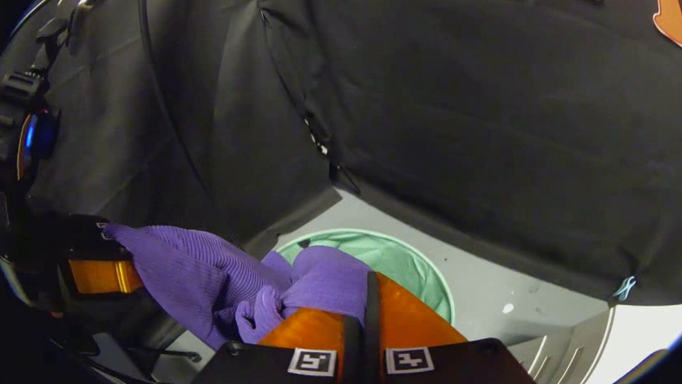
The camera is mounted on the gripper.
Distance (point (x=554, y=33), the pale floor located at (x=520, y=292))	34 in.
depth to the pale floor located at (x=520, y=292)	27 in.
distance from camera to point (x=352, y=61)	26 in.
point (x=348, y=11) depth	22 in.
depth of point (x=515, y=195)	24 in.
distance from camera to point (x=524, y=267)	28 in.
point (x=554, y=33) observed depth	12 in.
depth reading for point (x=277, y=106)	34 in.
